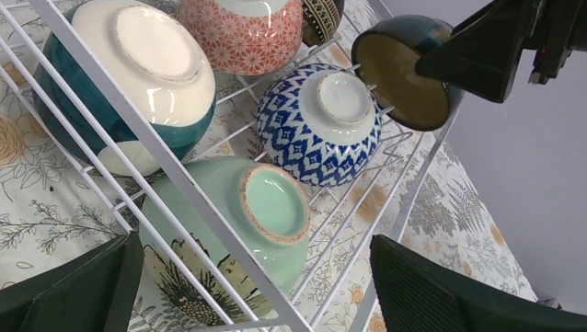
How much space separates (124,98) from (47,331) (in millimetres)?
103

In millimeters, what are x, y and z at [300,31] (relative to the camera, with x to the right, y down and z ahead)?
(5, -117, 356)

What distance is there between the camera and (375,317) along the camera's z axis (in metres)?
0.38

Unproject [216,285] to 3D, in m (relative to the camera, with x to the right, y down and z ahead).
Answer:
(-0.043, 0.066, 0.213)

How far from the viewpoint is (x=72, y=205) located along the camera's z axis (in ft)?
0.78

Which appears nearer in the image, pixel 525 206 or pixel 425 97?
pixel 425 97

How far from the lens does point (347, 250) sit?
0.40 metres

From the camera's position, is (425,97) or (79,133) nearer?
(79,133)

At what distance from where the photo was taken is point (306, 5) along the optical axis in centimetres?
39.0

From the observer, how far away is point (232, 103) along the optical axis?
39.4 centimetres

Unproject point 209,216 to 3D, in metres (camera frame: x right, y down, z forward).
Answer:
(-0.036, 0.022, 0.166)

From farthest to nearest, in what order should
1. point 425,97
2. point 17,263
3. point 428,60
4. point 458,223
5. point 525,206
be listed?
point 525,206, point 458,223, point 425,97, point 428,60, point 17,263

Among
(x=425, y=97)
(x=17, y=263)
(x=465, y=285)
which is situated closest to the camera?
(x=465, y=285)

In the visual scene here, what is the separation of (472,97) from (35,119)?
0.77 meters

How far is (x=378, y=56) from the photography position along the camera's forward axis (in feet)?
1.35

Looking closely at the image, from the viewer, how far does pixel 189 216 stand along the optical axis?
0.21m

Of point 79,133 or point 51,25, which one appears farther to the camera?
point 79,133

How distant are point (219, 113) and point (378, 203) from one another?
0.23m

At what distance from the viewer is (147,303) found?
239 mm

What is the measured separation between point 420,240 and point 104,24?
1.436ft

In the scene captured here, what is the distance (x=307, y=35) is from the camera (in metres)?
0.41

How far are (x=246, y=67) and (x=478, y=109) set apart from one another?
610 mm

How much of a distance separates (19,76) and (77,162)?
0.08m
